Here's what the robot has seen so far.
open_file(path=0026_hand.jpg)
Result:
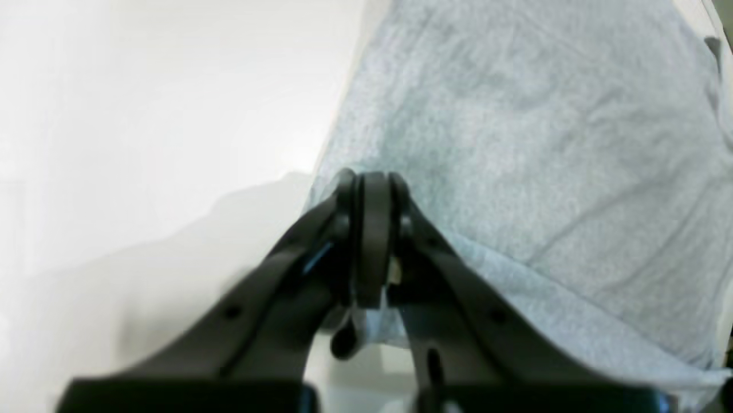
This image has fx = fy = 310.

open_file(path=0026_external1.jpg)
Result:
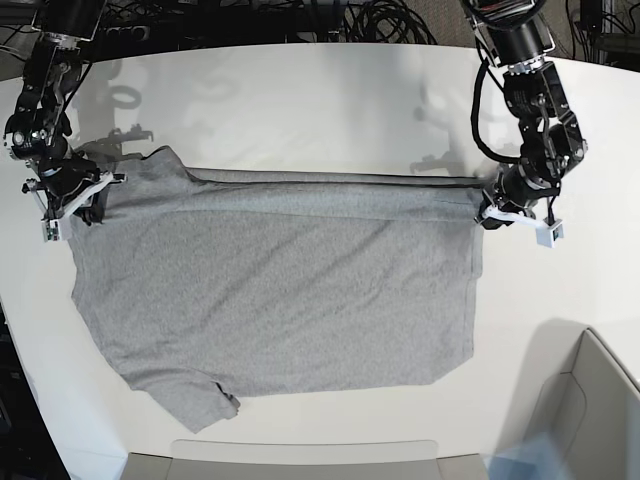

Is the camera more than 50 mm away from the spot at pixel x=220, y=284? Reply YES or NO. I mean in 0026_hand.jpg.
YES
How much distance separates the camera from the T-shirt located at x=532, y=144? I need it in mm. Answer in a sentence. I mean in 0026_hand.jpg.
In camera coordinates, the T-shirt located at x=532, y=144 has a depth of 204 mm.
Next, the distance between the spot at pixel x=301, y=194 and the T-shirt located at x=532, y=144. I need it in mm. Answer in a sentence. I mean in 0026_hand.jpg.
The distance from the spot at pixel x=301, y=194 to the T-shirt located at x=532, y=144 is 156 mm.
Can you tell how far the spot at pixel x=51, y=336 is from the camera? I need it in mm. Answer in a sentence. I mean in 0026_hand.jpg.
The spot at pixel x=51, y=336 sits 100 mm from the camera.
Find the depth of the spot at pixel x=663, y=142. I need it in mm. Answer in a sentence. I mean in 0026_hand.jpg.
The camera depth at the spot at pixel x=663, y=142 is 285 mm.
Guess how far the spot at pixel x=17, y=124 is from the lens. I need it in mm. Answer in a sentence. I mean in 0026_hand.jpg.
The photo places the spot at pixel x=17, y=124 at a depth of 95 mm.
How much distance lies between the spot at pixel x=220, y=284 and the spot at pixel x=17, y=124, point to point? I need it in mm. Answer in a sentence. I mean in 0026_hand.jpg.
The estimated distance from the spot at pixel x=17, y=124 to the spot at pixel x=220, y=284 is 81 mm.
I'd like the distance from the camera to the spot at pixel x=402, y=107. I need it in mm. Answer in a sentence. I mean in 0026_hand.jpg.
From the lens, the spot at pixel x=402, y=107 is about 158 mm away.
